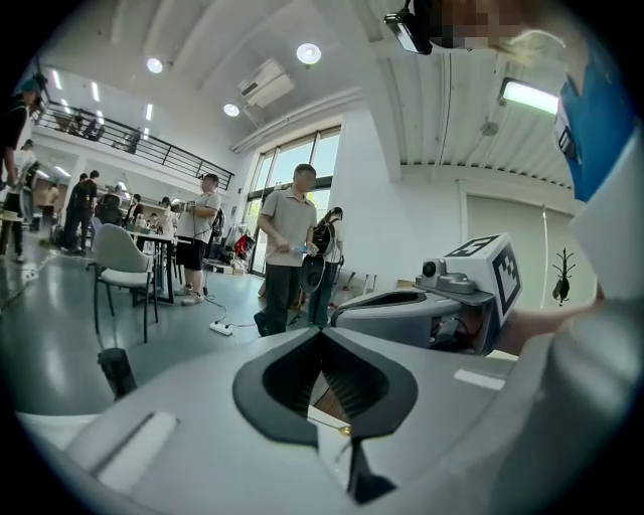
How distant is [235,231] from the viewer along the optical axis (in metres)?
4.166

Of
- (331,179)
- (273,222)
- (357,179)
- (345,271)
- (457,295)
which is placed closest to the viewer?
(457,295)

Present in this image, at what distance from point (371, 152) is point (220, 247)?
16.588ft

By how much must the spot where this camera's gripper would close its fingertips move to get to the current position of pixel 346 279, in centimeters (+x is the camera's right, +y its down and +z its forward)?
(38.3, 33.5, 213.4)

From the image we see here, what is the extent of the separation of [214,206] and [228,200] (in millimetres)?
4589

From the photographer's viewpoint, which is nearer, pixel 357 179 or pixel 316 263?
pixel 316 263

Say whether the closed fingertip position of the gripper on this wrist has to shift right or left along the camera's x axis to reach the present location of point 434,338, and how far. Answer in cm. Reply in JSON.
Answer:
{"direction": "right", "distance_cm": 8.8}

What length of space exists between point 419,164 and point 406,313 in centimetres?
303.0

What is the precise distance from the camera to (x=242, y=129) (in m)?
4.745

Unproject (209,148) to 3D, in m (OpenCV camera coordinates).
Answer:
(-4.130, -3.926, 4.241)

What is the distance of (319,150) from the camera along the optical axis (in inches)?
147.42

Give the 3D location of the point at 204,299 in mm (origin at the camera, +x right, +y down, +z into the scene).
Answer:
(-1613, 642, 1773)

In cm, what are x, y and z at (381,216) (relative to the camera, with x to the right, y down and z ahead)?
(105.1, -63.0, 246.9)

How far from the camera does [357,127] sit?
286.7 centimetres

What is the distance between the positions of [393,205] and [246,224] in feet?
13.217

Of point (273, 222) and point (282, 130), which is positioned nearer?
point (273, 222)

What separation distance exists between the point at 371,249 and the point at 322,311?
4.324 ft

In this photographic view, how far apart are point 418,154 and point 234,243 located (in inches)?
186.51

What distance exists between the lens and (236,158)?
5.291 m

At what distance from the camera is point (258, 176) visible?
5.024 metres

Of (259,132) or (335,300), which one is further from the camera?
(259,132)

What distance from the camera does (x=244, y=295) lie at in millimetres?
2403

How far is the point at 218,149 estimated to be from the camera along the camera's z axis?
453.7 centimetres

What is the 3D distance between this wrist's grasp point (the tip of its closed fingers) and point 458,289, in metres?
0.119

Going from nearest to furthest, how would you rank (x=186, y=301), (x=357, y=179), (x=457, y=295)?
(x=457, y=295) → (x=186, y=301) → (x=357, y=179)

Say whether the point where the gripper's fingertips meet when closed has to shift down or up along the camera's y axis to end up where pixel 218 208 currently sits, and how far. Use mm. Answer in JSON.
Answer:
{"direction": "up", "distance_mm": 589}

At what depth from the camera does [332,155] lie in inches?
137.98
